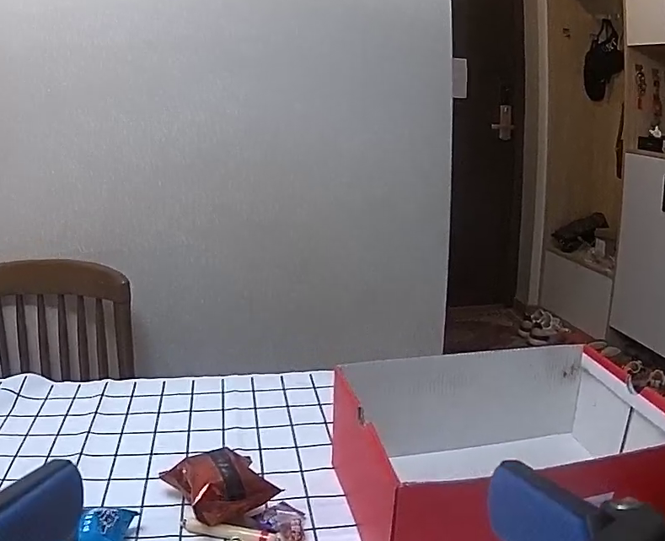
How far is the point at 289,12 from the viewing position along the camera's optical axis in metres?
1.33

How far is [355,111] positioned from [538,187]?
2.02m

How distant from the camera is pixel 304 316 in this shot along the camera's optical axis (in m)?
1.51

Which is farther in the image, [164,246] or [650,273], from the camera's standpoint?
[650,273]

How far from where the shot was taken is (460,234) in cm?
326.8

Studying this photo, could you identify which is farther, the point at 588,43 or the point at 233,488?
the point at 588,43

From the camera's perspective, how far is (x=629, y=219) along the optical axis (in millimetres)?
2478

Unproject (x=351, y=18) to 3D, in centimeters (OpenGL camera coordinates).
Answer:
(5.0, 58.2, -136.9)

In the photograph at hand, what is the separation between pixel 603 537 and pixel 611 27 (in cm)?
340.6

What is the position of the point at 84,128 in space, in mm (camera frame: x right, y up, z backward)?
(-542, 321, -1290)

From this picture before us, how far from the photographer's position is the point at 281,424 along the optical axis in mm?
683

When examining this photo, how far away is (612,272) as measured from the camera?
2662mm

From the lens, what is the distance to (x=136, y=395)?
2.444ft

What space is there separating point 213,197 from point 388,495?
1.08 m

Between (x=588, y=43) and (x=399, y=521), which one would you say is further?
(x=588, y=43)

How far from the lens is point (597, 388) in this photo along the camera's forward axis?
0.60 m

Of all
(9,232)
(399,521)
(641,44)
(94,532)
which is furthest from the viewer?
(641,44)

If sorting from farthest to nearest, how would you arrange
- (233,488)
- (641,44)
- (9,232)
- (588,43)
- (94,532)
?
(588,43) > (641,44) > (9,232) > (233,488) > (94,532)

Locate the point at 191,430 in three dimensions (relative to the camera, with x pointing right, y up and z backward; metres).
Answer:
(-0.155, -0.176, -0.668)

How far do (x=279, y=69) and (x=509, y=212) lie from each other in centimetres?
222.3

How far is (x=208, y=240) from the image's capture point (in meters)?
1.41

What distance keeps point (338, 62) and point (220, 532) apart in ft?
3.75

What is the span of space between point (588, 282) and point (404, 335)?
164.0 cm
